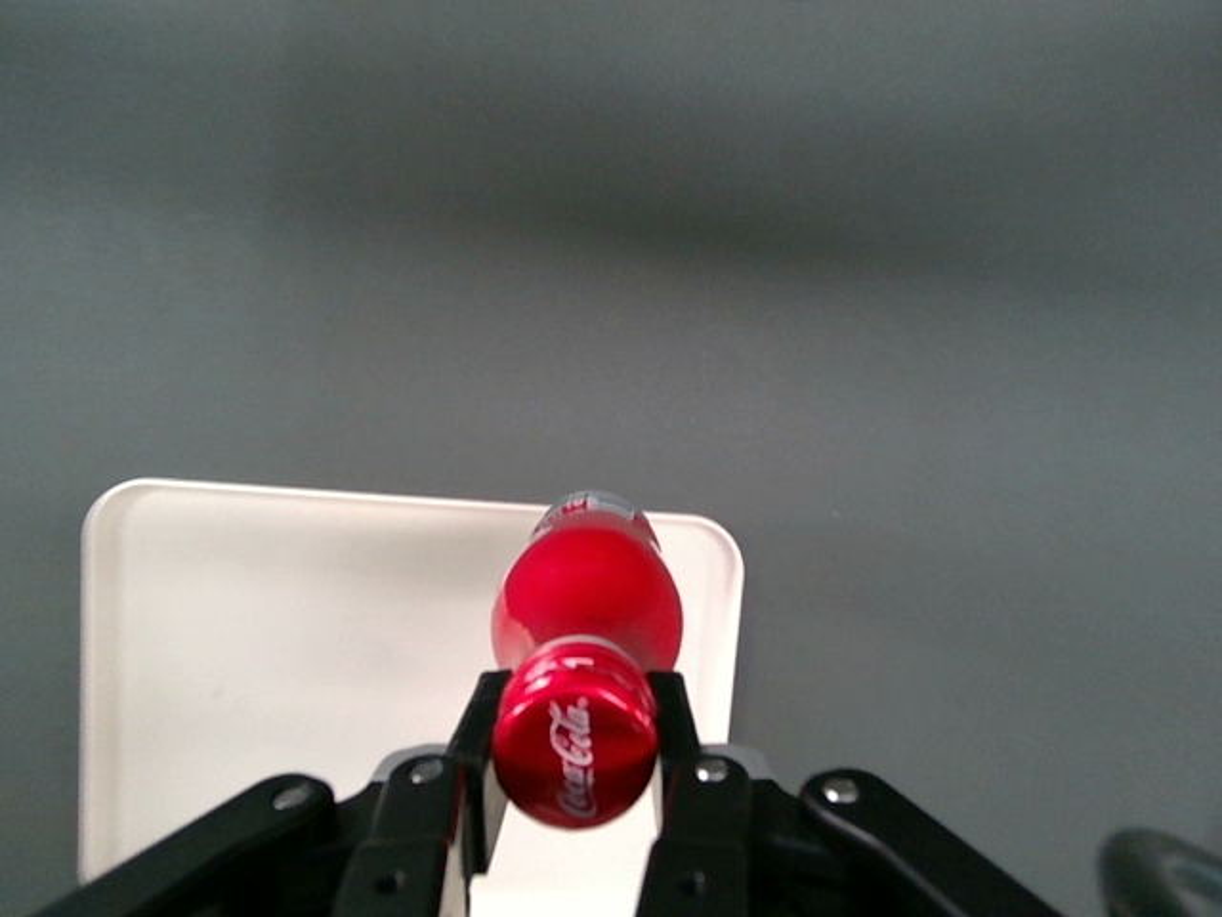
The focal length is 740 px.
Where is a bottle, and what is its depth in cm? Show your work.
Pixel: (587, 593)
Edge pixels: (495, 659), (676, 659)
Size in pixels = 676 - 495 = 181 px
Physical size ≈ 4.2 cm
Depth = focal length · physical size / size in pixels = 740 · 4.2 / 181 = 17.2 cm
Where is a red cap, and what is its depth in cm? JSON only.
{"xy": [575, 736], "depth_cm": 11.4}
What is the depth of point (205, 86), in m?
0.402
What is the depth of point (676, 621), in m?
0.177
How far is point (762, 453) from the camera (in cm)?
44.8
